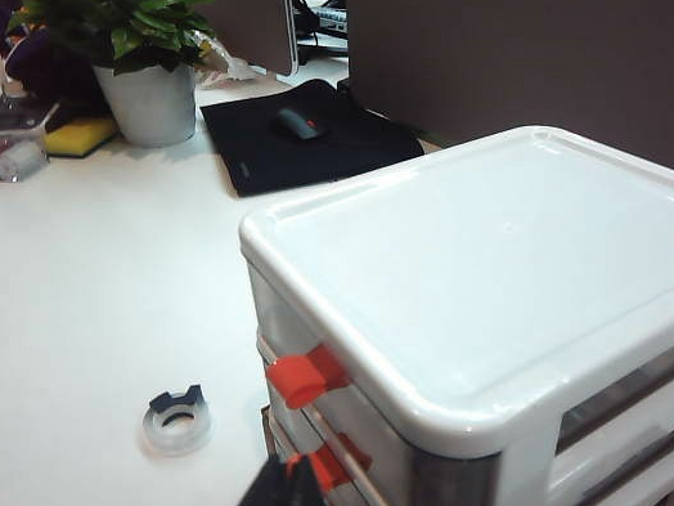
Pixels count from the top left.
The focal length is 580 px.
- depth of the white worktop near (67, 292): 61.9 centimetres.
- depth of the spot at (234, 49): 124.4 centimetres.
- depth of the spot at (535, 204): 22.2 centimetres.
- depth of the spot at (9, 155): 84.2 centimetres.
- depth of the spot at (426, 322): 16.8 centimetres.
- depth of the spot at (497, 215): 21.7 centimetres.
